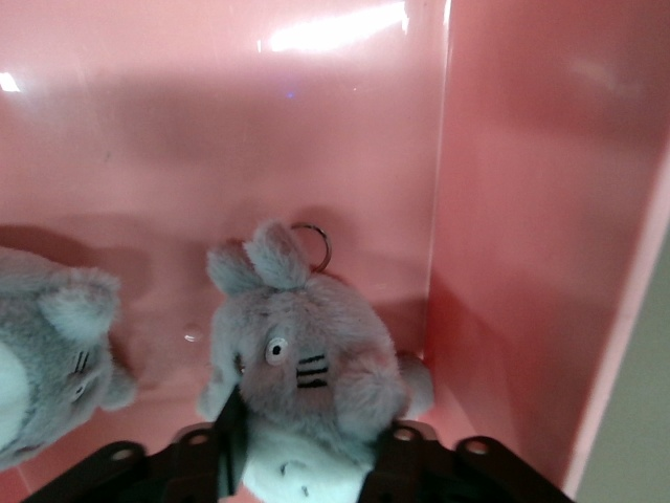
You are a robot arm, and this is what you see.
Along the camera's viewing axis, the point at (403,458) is 10.4 cm out.
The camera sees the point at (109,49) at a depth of 13.7 cm.
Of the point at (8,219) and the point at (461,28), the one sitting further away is the point at (8,219).
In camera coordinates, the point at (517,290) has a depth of 11.1 cm.
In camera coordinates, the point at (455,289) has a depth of 15.2 cm.
